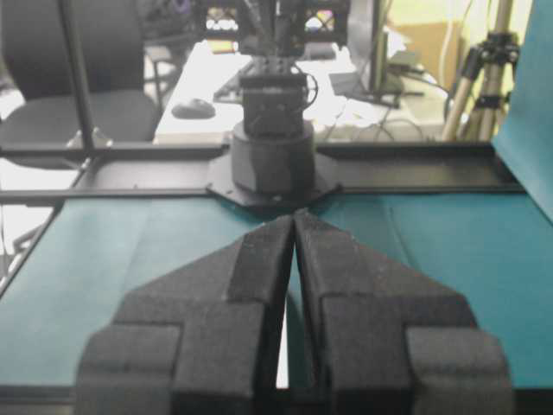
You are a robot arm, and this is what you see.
Judging from the image, how far is pixel (529, 360) from pixel (498, 150)? Use inches.
Answer: 18.1 in
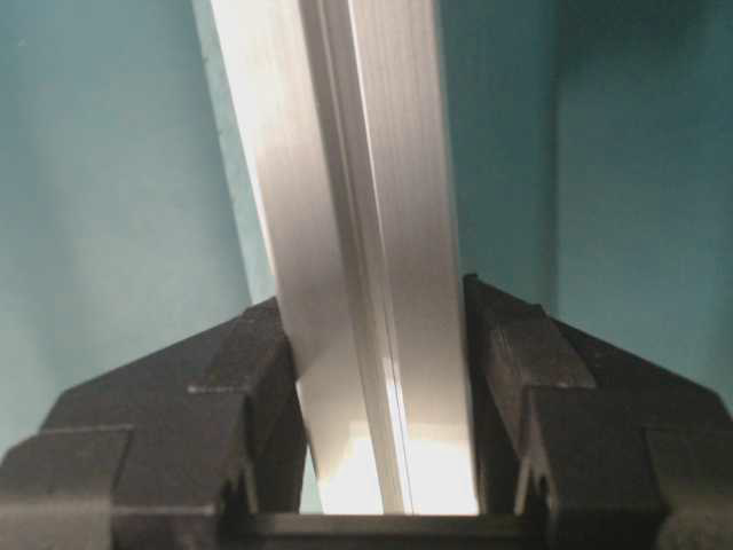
Judging from the image, how far is pixel (637, 256) from pixel (479, 83)? Use inches.
Answer: 2.7 in
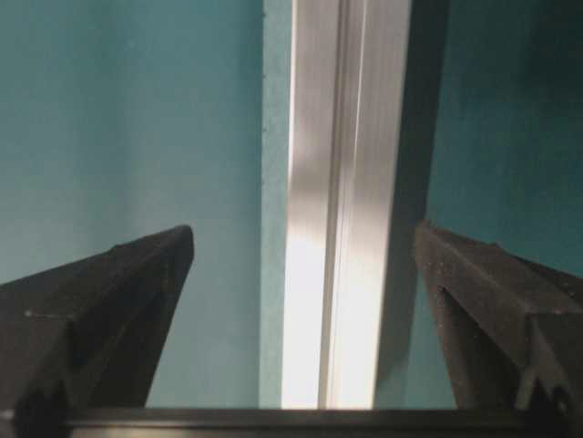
Judging from the image, how far is pixel (180, 208) from pixel (108, 78)? Use inches.
Answer: 2.1 in
